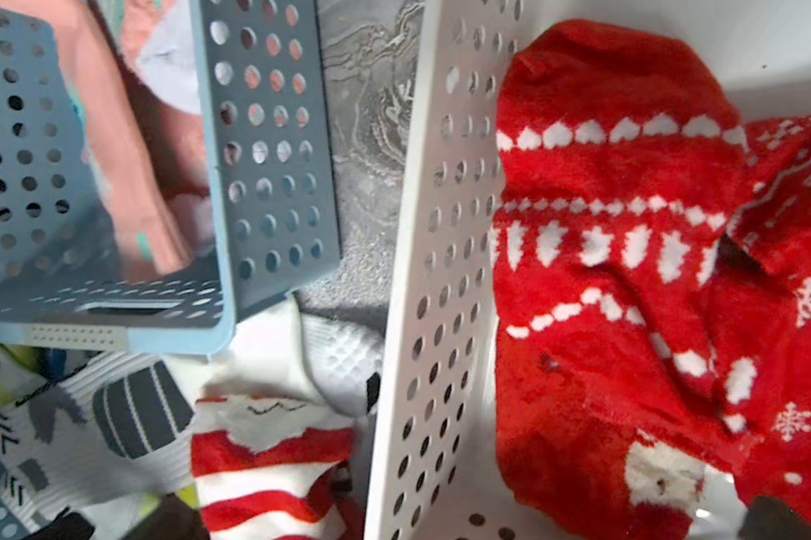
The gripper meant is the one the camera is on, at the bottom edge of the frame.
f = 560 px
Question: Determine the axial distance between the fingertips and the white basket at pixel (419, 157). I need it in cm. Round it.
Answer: about 10 cm

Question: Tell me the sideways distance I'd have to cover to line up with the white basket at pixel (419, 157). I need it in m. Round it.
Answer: left 0.02 m

